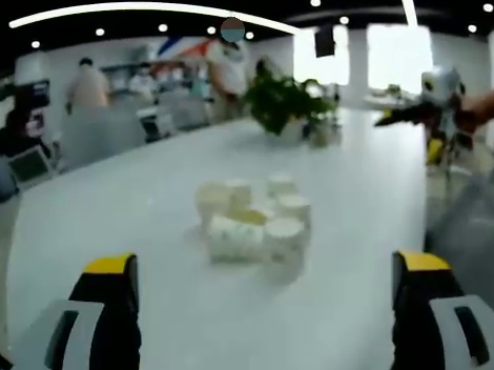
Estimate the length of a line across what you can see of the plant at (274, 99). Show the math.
True span ≈ 30.3 cm
Edges: (248, 89), (320, 116)
Span in pixels = √((320 - 248)² + (116 - 89)²) = 77 px
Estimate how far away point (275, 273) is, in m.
0.300
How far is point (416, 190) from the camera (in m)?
0.489
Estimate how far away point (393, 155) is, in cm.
75.7
